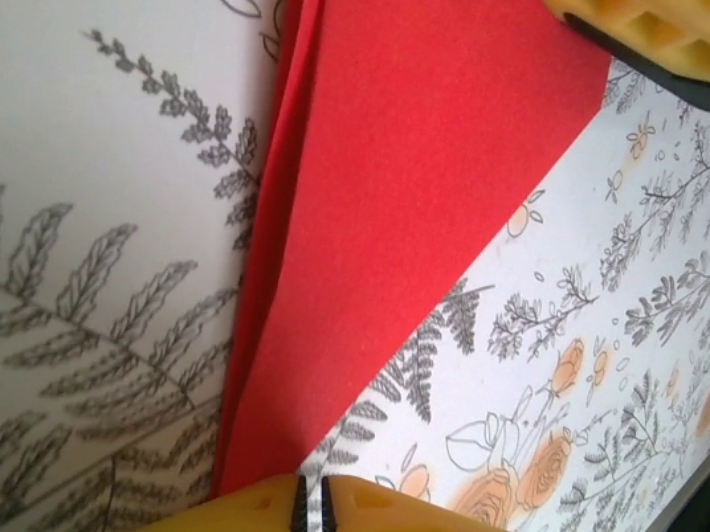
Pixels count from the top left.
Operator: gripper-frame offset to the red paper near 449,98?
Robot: Right 2.4cm / up 6.5cm / forward 3.0cm.
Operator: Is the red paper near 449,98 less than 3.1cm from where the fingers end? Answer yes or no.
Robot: No.
